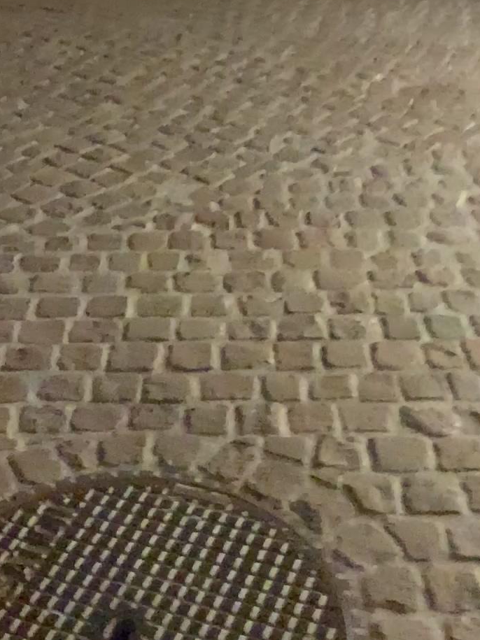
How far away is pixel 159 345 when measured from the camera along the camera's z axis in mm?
2355

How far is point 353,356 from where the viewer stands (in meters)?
2.32

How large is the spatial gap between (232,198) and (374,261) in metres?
0.49

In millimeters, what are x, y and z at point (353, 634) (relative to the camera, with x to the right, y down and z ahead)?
(168, 463, 1711)

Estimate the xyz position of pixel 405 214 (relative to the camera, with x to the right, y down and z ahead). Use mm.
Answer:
(430, -274, 2885)

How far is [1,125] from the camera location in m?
3.45

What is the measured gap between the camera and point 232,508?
1952mm

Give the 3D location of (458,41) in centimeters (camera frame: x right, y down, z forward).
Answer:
(84, -107, 422)

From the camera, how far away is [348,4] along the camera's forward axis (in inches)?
184

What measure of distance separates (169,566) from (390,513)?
0.38 meters

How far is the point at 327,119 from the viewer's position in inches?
137

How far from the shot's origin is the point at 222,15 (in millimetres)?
4523

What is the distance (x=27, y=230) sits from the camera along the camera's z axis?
280 centimetres

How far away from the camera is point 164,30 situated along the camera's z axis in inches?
170
